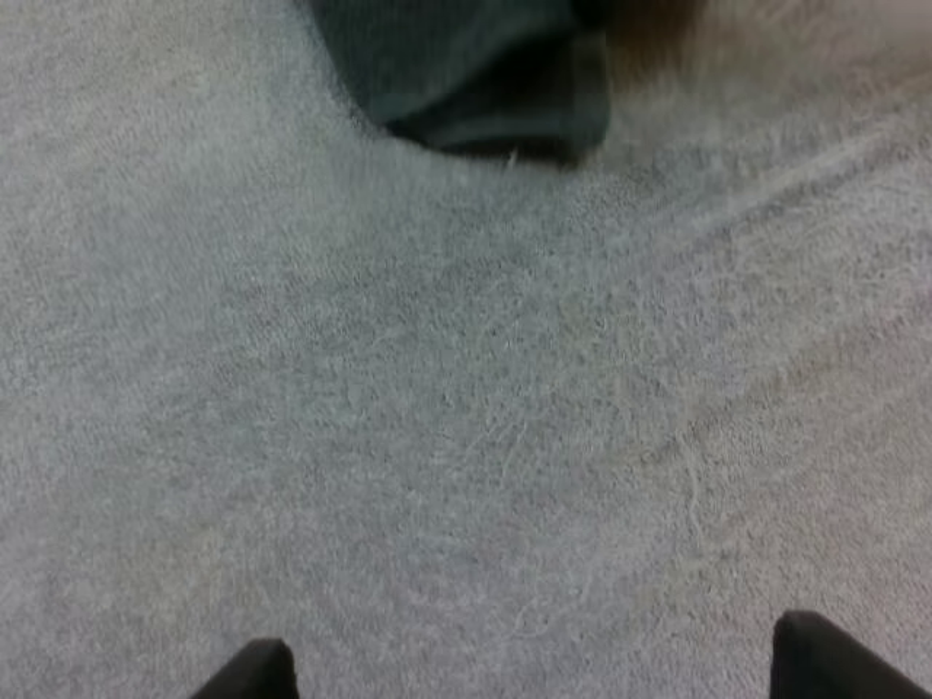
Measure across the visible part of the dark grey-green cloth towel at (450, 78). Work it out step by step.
Actual size ≈ 12.2 cm
Endpoints: (342, 78), (606, 78)
Apparent size = 606 - 342 = 264 px
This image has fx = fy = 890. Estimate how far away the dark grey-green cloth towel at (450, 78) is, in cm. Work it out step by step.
Depth = focal length · actual size / apparent size = 890 · 12.2 / 264 = 41.1 cm
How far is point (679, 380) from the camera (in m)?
0.370
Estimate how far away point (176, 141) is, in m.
0.382
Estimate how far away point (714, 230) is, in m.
0.400
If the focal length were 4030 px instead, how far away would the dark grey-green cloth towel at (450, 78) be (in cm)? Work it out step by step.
Depth = focal length · actual size / apparent size = 4030 · 12.2 / 264 = 186.2 cm
